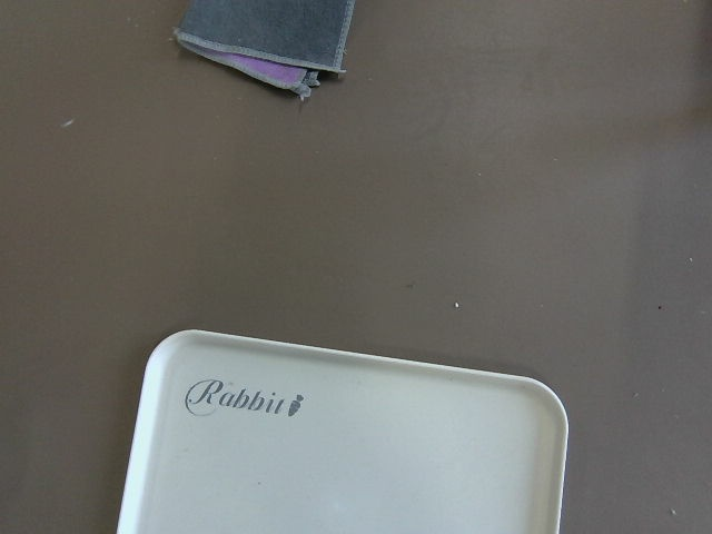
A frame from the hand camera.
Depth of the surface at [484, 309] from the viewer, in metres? Somewhere near 0.387 m.
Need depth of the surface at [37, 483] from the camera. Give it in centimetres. It's about 38.4 cm away.
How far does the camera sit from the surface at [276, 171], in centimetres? It's about 40.6 cm away.
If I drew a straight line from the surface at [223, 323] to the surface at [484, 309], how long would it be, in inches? It's about 7.8 in.
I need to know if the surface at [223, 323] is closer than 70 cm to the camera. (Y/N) Y.
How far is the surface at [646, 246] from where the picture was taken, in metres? 0.388 m, roughly.
